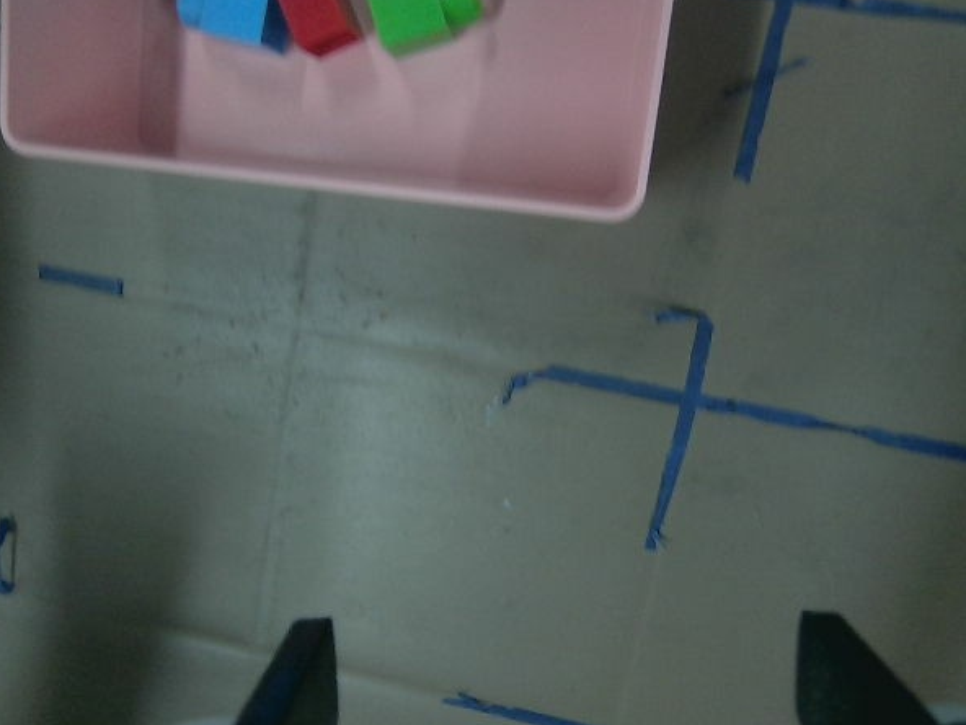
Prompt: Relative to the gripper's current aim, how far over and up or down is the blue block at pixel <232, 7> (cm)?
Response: left by 16.4 cm, up by 22.2 cm

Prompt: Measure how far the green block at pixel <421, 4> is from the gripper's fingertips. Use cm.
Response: ~35.5 cm

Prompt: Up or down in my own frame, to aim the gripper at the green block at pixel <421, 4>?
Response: up

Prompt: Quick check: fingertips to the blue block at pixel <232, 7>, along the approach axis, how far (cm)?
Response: ~28.4 cm

